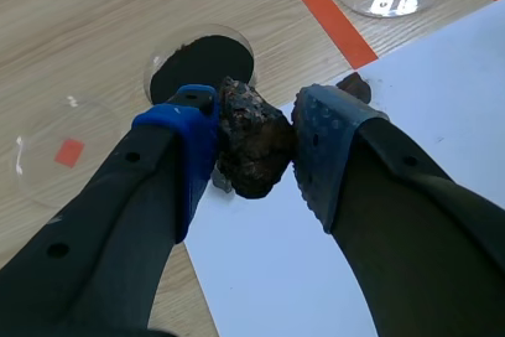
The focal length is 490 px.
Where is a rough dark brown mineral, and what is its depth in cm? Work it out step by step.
Pixel: (256, 136)
Edges: (220, 137), (295, 140)
Size in pixels = sqrt((295 - 220)^2 + (140 - 137)^2) = 75 px
Physical size ≈ 2.3 cm
Depth = focal length * physical size / size in pixels = 490 * 2.3 / 75 = 15.0 cm
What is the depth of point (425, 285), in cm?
8.9
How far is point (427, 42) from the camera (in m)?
0.348
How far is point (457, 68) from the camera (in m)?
0.331
